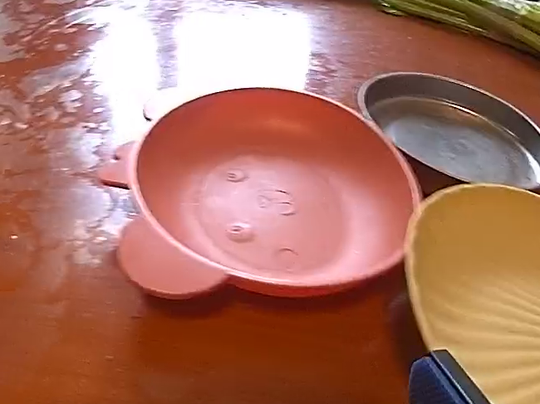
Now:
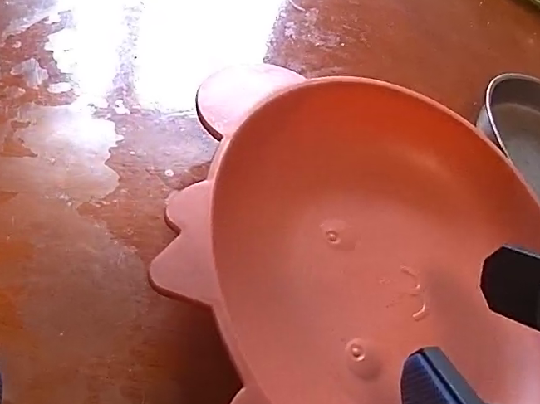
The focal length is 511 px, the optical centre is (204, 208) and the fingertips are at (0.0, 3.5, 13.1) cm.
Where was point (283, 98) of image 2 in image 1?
[192, 102]
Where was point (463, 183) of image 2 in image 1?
[326, 136]
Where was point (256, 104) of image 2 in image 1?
[174, 107]
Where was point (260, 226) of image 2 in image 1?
[176, 170]
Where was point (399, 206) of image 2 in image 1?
[279, 156]
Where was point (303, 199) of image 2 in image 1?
[210, 159]
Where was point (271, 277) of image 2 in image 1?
[183, 196]
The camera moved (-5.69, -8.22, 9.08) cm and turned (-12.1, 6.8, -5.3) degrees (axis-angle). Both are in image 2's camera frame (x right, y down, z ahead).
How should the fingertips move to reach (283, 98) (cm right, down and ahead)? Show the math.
Match in image 1: (192, 102)
Lens distortion: small
With the camera's turn undone = (192, 102) rotated by (12.1, -6.8, 5.3) degrees = (144, -23)
Parallax in x = 144 − 283 = -139 px
Pixels from centre = 144 − 204 = -60 px
Depth = (focal length × move right − pixels from centre × move ahead) ÷ parallax = (511 × (-5.69) − (-60) × 9.08) ÷ (-139) = (-2907.59 − (-544.8)) ÷ (-139) = -2362.79 ÷ (-139) = 17.0 cm
Right of the camera ≈ 2.7 cm
Down from the camera ≈ -3.8 cm
Offset = (right, down, depth) − fingertips = (2.7, -3.8, 17.0) − (0.0, 3.5, 13.1) = (2.7, -7.3, 3.9) cm
If I closed now, would that point be between the fingertips? no
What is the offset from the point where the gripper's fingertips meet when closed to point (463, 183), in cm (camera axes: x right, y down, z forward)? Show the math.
Match in image 1: (326, 136)
Lens distortion: too large to triangulate
Depth by eye ≈ 18.0 cm
Right of the camera ≈ 10.1 cm
Down from the camera ≈ -1.0 cm
Offset = (right, down, depth) − fingertips = (10.1, -1.0, 18.0) − (0.0, 3.5, 13.1) = (10.1, -4.5, 4.9) cm
If I closed now, would that point be between the fingertips? no
